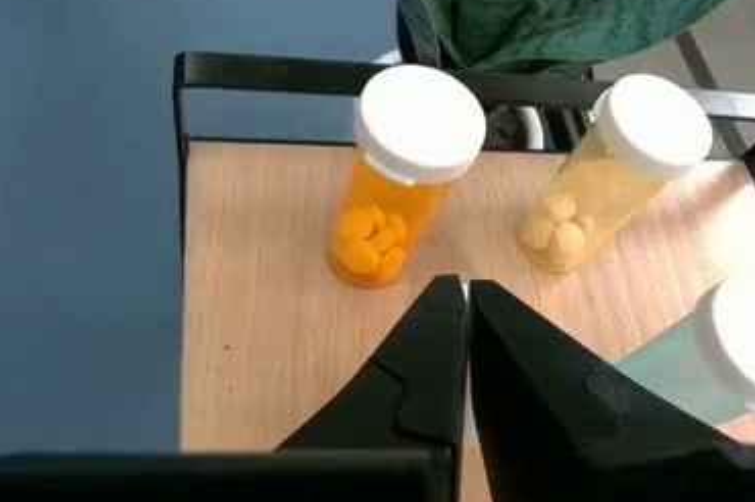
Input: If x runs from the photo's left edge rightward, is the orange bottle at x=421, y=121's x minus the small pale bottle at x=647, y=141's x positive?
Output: No
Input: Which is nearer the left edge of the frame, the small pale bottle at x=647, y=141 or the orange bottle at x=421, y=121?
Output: The orange bottle
